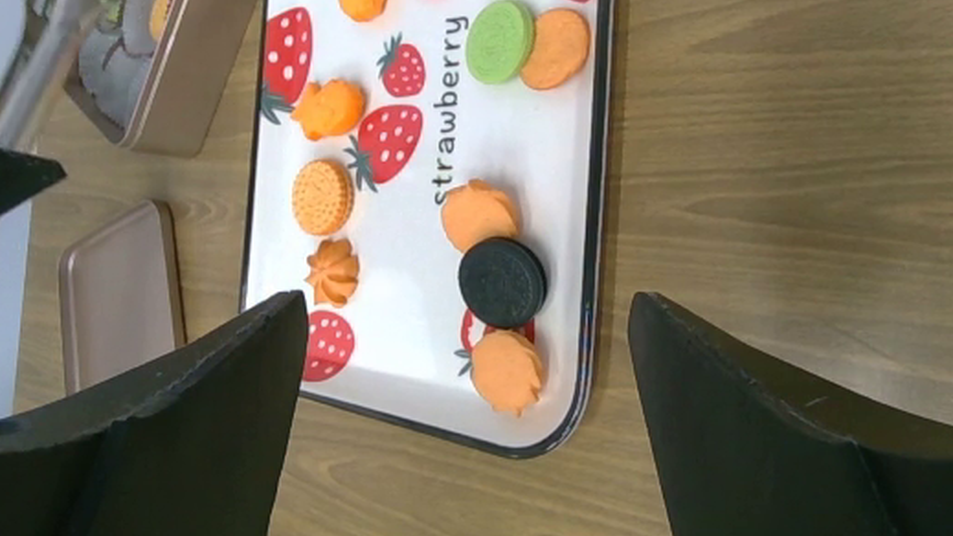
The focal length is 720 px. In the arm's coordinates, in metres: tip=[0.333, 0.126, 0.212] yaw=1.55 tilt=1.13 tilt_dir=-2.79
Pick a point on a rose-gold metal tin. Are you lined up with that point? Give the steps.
Rose-gold metal tin: at (215, 26)
Spot straight below the gripper: (751, 277)
Error right in the image ≈ -0.358 m
Error up in the image ≈ 0.182 m
Image right, in the arm's axes = (cos(yaw), sin(yaw)) = (cos(1.55), sin(1.55)) = (0.021, 1.000)
Image up, in the arm's axes = (-sin(yaw), cos(yaw)) = (-1.000, 0.021)
Move = error right × image right + error up × image up = -0.358 × (0.021, 1.000) + 0.182 × (-1.000, 0.021) = (-0.190, -0.354) m
Target = tip + move = (0.333, 0.126) + (-0.190, -0.354) = (0.143, -0.228) m
Distance to move = √((-0.190)² + (-0.354)²) = 0.402 m
Lined up (within 0.02 m)? 0.402 ≥ 0.02, so no
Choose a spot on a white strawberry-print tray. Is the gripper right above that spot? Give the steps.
White strawberry-print tray: at (553, 177)
Spot straight below the gripper: (751, 277)
Error right in the image ≈ -0.092 m
Error up in the image ≈ 0.050 m
Image right, in the arm's axes = (cos(yaw), sin(yaw)) = (cos(1.55), sin(1.55)) = (0.021, 1.000)
Image up, in the arm's axes = (-sin(yaw), cos(yaw)) = (-1.000, 0.021)
Move = error right × image right + error up × image up = -0.092 × (0.021, 1.000) + 0.050 × (-1.000, 0.021) = (-0.052, -0.091) m
Target = tip + move = (0.333, 0.126) + (-0.052, -0.091) = (0.281, 0.035) m
Distance to move = √((-0.052)² + (-0.091)²) = 0.105 m
Lined up (within 0.02 m)? 0.105 ≥ 0.02, so no
